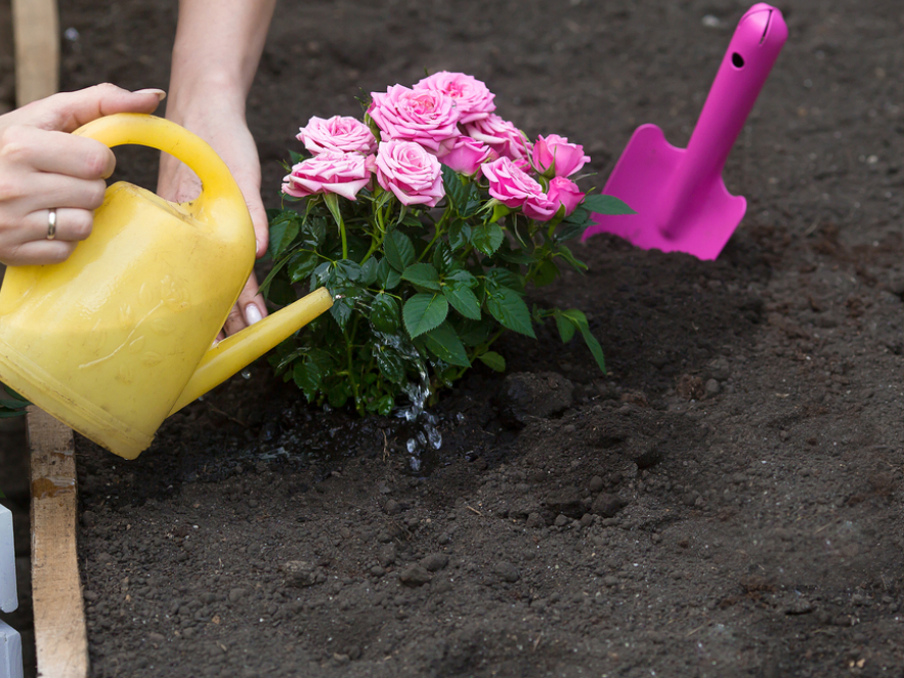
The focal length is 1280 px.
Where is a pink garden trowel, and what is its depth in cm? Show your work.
Location: (697, 168)
Endpoints: (643, 246), (777, 10)
Size in pixels = √((777 − 643)² + (246 − 10)²) = 271 px
Actual size ≈ 25.6 cm
Depth = focal length × actual size / size in pixels = 1280 × 25.6 / 271 = 120.9 cm
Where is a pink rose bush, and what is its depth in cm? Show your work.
Location: (422, 241)
Endpoints: (296, 381), (519, 131)
Size in pixels = √((519 − 296)² + (381 − 131)²) = 335 px
Actual size ≈ 24.4 cm
Depth = focal length × actual size / size in pixels = 1280 × 24.4 / 335 = 93.2 cm
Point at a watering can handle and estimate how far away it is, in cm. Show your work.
Location: (170, 145)
Endpoints: (99, 119), (243, 196)
Size in pixels = √((243 − 99)² + (196 − 119)²) = 163 px
Actual size ≈ 10.4 cm
Depth = focal length × actual size / size in pixels = 1280 × 10.4 / 163 = 81.7 cm
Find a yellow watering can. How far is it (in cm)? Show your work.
Location: (134, 302)
Endpoints: (47, 409), (234, 183)
Size in pixels = √((234 − 47)² + (409 − 183)²) = 293 px
Actual size ≈ 18.9 cm
Depth = focal length × actual size / size in pixels = 1280 × 18.9 / 293 = 82.6 cm
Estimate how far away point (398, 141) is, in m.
0.89
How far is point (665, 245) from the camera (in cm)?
124.1
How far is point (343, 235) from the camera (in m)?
0.92
